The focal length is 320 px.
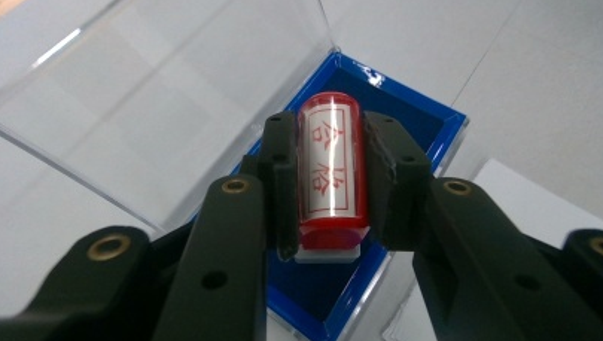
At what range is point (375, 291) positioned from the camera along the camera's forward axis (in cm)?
14.9

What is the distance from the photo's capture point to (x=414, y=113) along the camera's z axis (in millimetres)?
171

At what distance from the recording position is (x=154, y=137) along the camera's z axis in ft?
0.608

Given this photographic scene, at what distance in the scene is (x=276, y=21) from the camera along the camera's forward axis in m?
0.211

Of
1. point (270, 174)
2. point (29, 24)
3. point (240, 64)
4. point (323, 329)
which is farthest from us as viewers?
point (29, 24)

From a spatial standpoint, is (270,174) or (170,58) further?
(170,58)

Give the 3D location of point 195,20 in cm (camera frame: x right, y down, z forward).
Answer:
(-6.1, -8.7, 18.5)

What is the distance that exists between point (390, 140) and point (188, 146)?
12.9 centimetres

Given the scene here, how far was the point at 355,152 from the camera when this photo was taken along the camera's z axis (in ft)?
0.341

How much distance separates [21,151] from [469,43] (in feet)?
0.932

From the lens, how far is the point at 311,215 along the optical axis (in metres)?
0.098

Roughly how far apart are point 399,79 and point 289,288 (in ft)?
0.452

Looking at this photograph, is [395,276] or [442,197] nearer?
[442,197]

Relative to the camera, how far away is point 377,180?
0.093m

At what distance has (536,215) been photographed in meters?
0.159

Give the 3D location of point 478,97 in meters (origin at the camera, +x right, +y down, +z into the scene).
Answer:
(0.106, -0.044, 0.190)

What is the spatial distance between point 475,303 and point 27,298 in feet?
0.637

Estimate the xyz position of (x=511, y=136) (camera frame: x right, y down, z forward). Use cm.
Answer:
(11.8, -1.9, 17.8)

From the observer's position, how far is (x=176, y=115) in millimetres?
192

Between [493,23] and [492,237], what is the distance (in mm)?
210

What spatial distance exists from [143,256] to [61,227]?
0.478ft

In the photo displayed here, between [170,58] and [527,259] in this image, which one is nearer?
[527,259]

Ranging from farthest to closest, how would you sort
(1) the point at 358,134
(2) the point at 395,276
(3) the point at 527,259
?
1. (2) the point at 395,276
2. (1) the point at 358,134
3. (3) the point at 527,259
